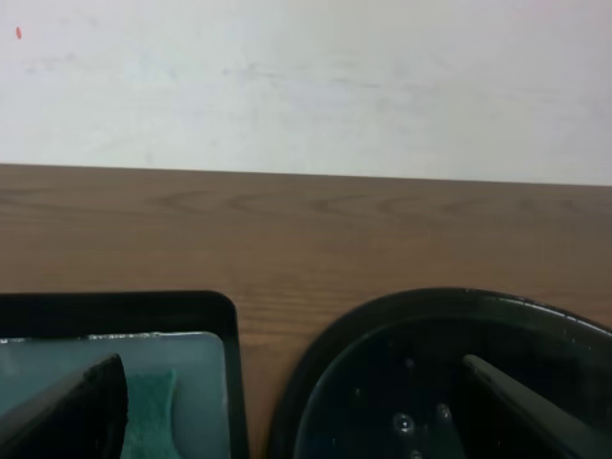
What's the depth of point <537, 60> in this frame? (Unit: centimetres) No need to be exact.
62 centimeters
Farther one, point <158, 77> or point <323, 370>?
point <158, 77>
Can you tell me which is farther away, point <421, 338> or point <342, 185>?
point <342, 185>
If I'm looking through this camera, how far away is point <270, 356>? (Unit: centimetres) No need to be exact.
32 centimeters
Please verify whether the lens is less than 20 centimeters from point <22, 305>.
no
